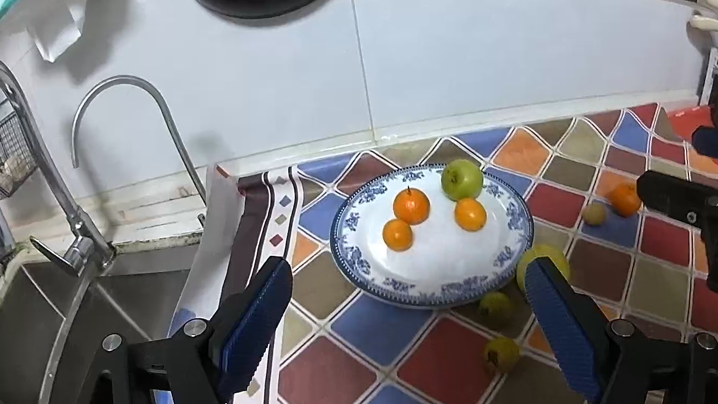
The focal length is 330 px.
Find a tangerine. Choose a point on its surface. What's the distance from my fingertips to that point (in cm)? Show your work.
Where the fingertips would meet: at (407, 257), depth ~ 13.1 cm
Tangerine: at (410, 207), depth ~ 35.5 cm
Ahead = object depth - fingertip depth = 35.5 - 13.1 = 22.4 cm
Right of the fingertips ~ 0.3 cm
Down from the fingertips ~ 0.4 cm
Straight-line distance = sqrt(ahead**2 + right**2 + down**2) = sqrt(22.4**2 + 0.3**2 + 0.4**2) = 22.4 cm
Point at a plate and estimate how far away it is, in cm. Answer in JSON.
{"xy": [452, 265], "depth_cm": 31.4}
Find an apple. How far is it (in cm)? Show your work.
Location: (461, 175)
Edges: (441, 182), (483, 176)
Size in the image = sqrt((483 - 441)**2 + (182 - 176)**2) = 42 px
Physical size ~ 4.9 cm
Distance = focal length * physical size / size in the image = 330 * 4.9 / 42 = 38.5 cm
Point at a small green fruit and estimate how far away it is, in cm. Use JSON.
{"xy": [500, 353], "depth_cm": 21.1}
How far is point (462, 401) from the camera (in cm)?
20.2
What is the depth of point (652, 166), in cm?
40.9
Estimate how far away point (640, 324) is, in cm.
22.2
